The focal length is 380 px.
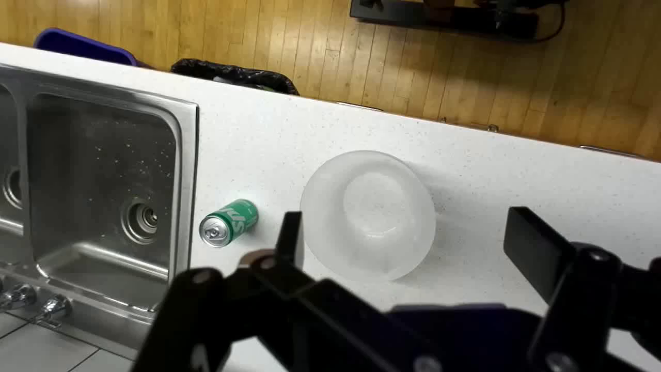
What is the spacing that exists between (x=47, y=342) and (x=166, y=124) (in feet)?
1.864

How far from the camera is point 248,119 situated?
0.653 m

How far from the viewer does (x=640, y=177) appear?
531 mm

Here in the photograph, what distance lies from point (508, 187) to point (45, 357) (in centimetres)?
96.4

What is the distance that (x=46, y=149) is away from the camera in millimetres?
797

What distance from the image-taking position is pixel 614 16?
1326mm

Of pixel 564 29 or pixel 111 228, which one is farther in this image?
pixel 564 29

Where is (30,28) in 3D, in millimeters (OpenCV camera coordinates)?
(-1504, -783, 1883)

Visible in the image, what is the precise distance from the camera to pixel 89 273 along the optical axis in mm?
865

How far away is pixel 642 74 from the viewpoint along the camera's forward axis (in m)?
1.341

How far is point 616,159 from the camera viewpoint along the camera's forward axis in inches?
21.02

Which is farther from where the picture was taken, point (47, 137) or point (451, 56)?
point (451, 56)

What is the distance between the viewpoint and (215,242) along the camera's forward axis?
1.990ft

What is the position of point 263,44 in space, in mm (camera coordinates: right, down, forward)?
(-300, -611, 1635)

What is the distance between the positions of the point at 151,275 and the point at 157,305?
0.259 ft

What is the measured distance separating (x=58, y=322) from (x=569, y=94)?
1.723 metres

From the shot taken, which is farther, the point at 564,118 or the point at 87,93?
the point at 564,118

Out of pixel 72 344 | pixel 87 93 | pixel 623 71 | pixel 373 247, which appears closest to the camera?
pixel 373 247

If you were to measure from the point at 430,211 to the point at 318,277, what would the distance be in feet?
0.843

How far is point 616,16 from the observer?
52.16 inches

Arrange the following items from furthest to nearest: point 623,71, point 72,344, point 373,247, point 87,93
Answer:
point 623,71
point 72,344
point 87,93
point 373,247

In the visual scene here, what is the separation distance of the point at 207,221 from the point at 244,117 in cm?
18.9

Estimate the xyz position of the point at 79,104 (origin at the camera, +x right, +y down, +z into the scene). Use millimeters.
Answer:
(-521, -169, 779)
